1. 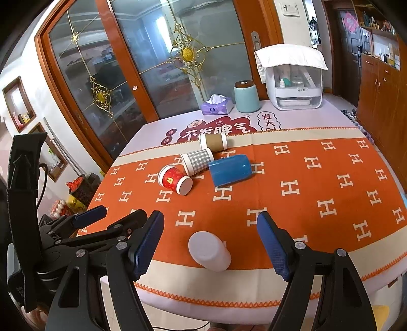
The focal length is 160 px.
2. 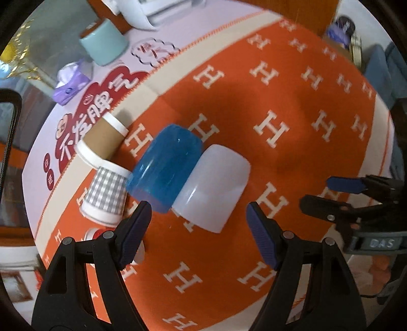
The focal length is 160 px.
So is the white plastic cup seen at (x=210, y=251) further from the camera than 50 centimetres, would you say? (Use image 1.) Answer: No
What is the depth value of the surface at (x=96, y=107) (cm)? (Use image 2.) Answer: The camera depth at the surface at (x=96, y=107) is 30.3 centimetres.
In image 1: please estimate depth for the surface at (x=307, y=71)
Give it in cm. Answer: The estimated depth of the surface at (x=307, y=71) from the camera is 46.2 centimetres.
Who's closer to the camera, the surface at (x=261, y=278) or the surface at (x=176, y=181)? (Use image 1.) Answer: Between the surface at (x=176, y=181) and the surface at (x=261, y=278), the nearer to the camera turns out to be the surface at (x=261, y=278).
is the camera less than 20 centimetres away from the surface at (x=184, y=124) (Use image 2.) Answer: No
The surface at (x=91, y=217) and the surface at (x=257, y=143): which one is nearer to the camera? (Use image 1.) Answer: Between the surface at (x=257, y=143) and the surface at (x=91, y=217), the nearer to the camera turns out to be the surface at (x=91, y=217).
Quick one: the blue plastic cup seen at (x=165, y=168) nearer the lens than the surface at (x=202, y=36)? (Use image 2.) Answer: Yes
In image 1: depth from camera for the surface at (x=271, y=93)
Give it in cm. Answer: The distance from the camera to the surface at (x=271, y=93) is 60.2 centimetres.
